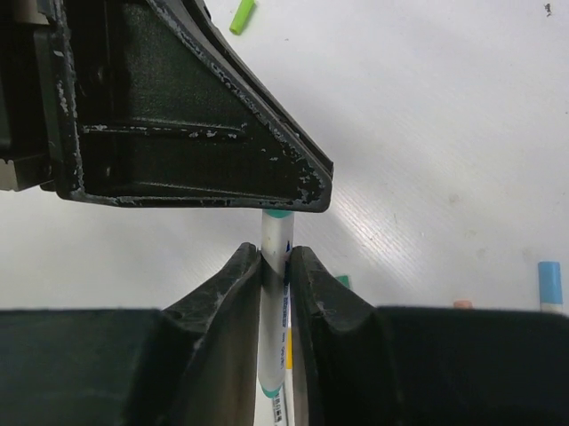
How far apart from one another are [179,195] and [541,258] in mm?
274

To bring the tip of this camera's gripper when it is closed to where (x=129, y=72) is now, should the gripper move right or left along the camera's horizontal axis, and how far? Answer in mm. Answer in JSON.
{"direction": "left", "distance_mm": 44}

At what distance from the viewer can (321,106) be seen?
32.5cm

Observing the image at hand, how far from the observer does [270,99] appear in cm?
12.6

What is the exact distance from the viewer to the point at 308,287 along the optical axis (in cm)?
9.3

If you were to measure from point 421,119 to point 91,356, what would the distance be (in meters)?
0.32

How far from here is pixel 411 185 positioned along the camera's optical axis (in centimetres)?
29.3

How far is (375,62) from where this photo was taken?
320mm

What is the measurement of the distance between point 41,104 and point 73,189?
0.03m

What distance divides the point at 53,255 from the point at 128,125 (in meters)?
0.34

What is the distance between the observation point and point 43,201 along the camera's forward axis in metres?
0.39

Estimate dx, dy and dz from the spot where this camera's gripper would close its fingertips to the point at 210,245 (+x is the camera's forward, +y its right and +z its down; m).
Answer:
(0.179, -0.065, 0.014)

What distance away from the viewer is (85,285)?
35.5cm

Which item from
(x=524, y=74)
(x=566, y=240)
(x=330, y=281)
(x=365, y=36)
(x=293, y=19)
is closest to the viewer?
(x=330, y=281)

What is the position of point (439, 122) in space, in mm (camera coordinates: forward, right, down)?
(296, 134, -75)

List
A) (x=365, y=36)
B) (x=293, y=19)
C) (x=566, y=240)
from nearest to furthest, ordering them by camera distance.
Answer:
(x=566, y=240) → (x=365, y=36) → (x=293, y=19)

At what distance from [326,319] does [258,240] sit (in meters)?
0.25

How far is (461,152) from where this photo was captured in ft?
0.94

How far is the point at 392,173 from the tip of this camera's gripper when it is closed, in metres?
0.18

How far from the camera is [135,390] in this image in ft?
0.09

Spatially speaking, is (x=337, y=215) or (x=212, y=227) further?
(x=212, y=227)

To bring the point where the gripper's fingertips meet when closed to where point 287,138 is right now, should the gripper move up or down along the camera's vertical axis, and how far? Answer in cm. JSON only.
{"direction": "up", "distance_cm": 4.2}

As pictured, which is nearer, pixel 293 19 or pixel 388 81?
pixel 388 81

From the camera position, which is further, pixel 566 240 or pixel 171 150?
pixel 566 240

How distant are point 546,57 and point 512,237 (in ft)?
0.50

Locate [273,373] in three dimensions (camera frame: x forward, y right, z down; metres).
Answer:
(0.150, -0.004, 0.070)

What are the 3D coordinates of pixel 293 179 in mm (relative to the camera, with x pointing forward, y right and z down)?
(116, 4, -10)
